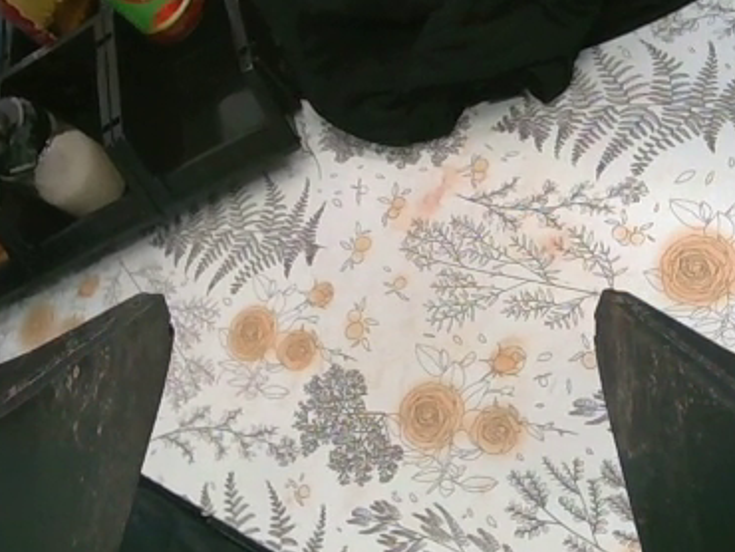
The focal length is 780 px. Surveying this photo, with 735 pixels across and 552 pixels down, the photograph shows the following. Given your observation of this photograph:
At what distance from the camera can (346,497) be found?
1.533 feet

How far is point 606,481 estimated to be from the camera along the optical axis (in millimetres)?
404

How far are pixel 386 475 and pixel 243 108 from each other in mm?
318

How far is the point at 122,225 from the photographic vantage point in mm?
592

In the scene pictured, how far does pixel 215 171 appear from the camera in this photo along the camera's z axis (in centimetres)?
56.6

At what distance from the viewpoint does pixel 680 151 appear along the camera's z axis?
1.470 ft

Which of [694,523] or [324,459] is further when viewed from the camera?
[324,459]

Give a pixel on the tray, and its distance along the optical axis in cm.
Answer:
(179, 134), 64.0 cm

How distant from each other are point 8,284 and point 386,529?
369mm

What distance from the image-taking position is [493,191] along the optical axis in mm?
496

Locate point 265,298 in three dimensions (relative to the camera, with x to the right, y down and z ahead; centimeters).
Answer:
(-7.1, 1.5, 54.7)

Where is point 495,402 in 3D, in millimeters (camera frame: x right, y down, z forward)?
(73, 71, 446)

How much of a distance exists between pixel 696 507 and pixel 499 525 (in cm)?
33.6

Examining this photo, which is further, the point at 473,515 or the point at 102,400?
the point at 473,515

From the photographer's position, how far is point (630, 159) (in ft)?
1.512

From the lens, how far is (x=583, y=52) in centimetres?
50.3

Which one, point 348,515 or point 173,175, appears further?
point 173,175

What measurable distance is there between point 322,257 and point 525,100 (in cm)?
17.3
